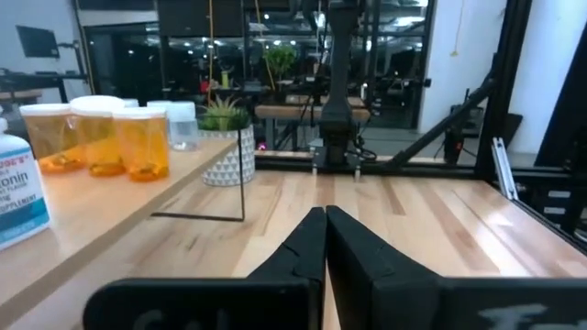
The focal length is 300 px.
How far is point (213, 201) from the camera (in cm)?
59.1
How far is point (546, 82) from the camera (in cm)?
308.0
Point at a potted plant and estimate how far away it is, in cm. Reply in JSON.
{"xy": [225, 119], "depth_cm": 64.3}
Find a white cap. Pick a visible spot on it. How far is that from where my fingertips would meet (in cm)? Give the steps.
Where the fingertips would meet: at (323, 220), depth ≈ 11.0 cm
White cap: at (96, 105), depth ≈ 28.1 cm
Forward = object depth - fingertip depth = 28.1 - 11.0 = 17.1 cm
Right of the fingertips ≈ -20.1 cm
Down from the fingertips ≈ -7.9 cm
Straight-line distance = sqrt(forward^2 + right^2 + down^2) = sqrt(17.1^2 + (-20.1)^2 + (-7.9)^2) = 27.5 cm
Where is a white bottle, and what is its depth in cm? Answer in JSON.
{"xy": [23, 207], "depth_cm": 17.7}
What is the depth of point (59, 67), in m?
3.144
